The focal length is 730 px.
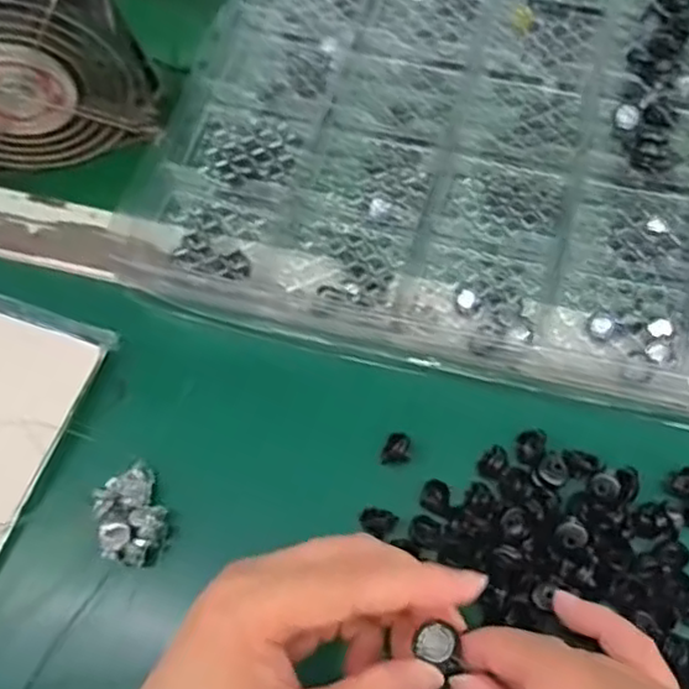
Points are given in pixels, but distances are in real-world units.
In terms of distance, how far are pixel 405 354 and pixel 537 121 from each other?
160 millimetres

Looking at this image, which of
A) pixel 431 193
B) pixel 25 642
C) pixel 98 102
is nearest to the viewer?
pixel 25 642

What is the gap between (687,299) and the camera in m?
0.346

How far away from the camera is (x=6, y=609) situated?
0.358m

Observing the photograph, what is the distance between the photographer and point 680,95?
16.00 inches

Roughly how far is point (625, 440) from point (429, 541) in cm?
10.7

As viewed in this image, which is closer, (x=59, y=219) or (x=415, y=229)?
(x=415, y=229)

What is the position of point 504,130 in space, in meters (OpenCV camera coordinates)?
(0.092, -0.119, 0.414)

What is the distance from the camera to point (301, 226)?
0.395m

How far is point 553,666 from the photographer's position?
20.7 centimetres

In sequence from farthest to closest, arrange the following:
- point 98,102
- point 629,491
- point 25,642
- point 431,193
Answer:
point 98,102 → point 431,193 → point 25,642 → point 629,491

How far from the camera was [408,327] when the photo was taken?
1.211ft

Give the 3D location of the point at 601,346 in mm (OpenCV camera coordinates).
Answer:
(127, 2, 343)

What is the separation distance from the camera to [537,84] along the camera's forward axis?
429mm

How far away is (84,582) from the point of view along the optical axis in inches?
13.89

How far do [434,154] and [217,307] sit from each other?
14.5 cm

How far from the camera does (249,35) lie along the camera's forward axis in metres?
0.460

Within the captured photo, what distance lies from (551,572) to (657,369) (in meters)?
0.111

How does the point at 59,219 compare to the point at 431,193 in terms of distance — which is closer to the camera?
the point at 431,193

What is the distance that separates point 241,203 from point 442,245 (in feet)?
0.359

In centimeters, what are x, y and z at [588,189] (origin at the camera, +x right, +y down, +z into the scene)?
(13.2, -8.2, 38.3)

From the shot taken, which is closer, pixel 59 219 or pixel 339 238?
pixel 339 238

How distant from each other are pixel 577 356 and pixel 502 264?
0.203 feet
